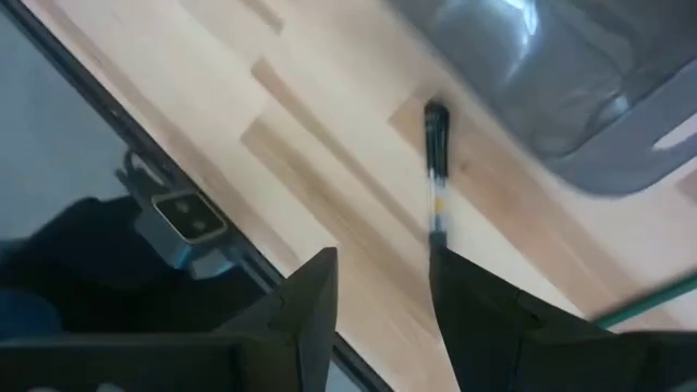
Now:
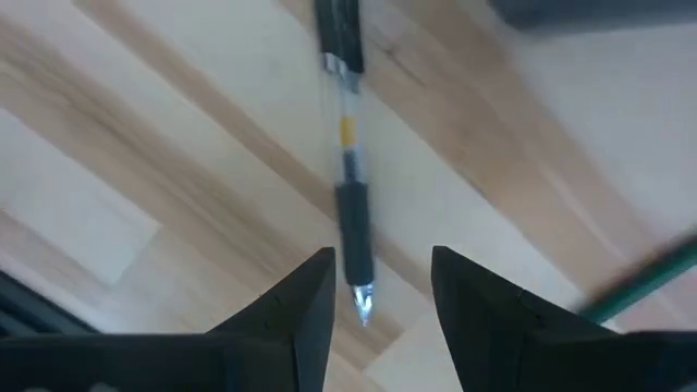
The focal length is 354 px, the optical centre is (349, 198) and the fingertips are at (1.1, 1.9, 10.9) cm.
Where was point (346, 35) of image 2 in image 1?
[440, 159]
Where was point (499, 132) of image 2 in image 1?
[524, 211]
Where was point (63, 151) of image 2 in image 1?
[303, 204]
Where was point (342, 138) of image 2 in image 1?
[435, 208]
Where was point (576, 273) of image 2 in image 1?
[577, 299]
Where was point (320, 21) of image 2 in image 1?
[428, 153]
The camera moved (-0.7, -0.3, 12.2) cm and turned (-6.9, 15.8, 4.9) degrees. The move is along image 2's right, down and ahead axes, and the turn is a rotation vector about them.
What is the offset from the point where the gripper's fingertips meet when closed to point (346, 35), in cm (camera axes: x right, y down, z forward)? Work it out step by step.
Same point in image 1: (440, 159)
Lens distortion: small
With the camera's turn undone = (440, 159) rotated by (6.9, -15.8, -4.9) degrees = (336, 113)
Shift in y = 113 − 35 = 78 px
Pixels from centre = 113 − 198 = -85 px
Depth = (focal length × move down − pixels from centre × move ahead) / shift = (354 × (-0.3) − (-85) × 12.2) / 78 = (-106.2 − (-1037)) / 78 = 930.8 / 78 = 11.9 cm
Right of the camera = (x − centre x) × depth / focal length = (346 − 349) × 11.9 / 354 = -0.1 cm
Down from the camera = (y − centre y) × depth / focal length = (35 − 198) × 11.9 / 354 = -5.5 cm
From the fingertips = (right, down, depth) − fingertips = (-0.1, -5.5, 11.9) − (1.1, 1.9, 10.9) = (-1.2, -7.4, 1.0) cm
Is that point where the fingertips would close? no
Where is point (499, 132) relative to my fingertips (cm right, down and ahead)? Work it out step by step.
Same point in image 1: (524, 211)
Lens distortion: small
With the camera's turn undone = (524, 211) rotated by (6.9, -15.8, -4.9) degrees = (414, 159)
Shift in x = 414 − 499 = -85 px
Pixels from centre = 414 − 349 = 65 px
Depth = (focal length × move right − pixels from centre × move ahead) / shift = (354 × (-0.7) − 65 × 12.2) / (-85) = (-247.8 − 793) / (-85) = -1040.8 / (-85) = 12.2 cm
Right of the camera = (x − centre x) × depth / focal length = (499 − 349) × 12.2 / 354 = 5.2 cm
Down from the camera = (y − centre y) × depth / focal length = (132 − 198) × 12.2 / 354 = -2.3 cm
From the fingertips = (right, down, depth) − fingertips = (5.2, -2.3, 12.2) − (1.1, 1.9, 10.9) = (4.1, -4.2, 1.3) cm
Is that point where the fingertips would close? no
